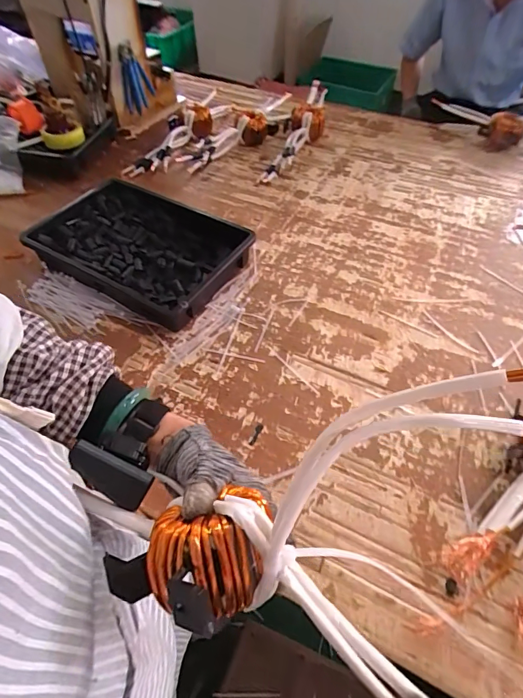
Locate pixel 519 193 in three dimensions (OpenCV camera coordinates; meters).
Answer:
(0.585, -0.352, 0.923)

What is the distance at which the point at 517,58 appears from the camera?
1.134 m

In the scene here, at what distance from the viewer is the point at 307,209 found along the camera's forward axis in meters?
0.925

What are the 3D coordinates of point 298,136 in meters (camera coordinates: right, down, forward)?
(0.095, -0.552, 1.061)

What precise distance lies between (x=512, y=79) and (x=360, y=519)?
4.284 feet

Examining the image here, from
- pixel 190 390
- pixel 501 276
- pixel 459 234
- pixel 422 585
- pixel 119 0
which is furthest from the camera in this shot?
pixel 119 0

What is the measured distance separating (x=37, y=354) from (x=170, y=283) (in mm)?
416

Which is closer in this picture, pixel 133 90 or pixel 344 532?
pixel 344 532

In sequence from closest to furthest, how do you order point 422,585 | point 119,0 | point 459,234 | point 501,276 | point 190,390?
point 422,585
point 190,390
point 501,276
point 459,234
point 119,0

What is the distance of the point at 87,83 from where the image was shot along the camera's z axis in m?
1.057

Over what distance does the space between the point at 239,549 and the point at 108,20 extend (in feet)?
4.346

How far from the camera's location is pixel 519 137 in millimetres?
1002

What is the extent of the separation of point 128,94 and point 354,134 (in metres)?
0.653

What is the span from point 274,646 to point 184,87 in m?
1.639

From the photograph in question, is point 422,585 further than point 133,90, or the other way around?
point 133,90

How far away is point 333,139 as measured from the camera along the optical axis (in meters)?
1.141

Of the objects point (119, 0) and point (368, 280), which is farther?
point (119, 0)

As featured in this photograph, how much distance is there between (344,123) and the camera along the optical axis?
118.3cm

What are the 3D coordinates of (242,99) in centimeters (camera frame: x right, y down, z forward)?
(-6.1, -80.0, 130.9)

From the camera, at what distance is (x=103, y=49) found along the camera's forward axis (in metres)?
1.050

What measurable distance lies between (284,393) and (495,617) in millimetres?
356

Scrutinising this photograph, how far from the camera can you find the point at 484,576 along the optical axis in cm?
45.4

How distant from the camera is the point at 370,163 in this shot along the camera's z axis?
3.424 feet
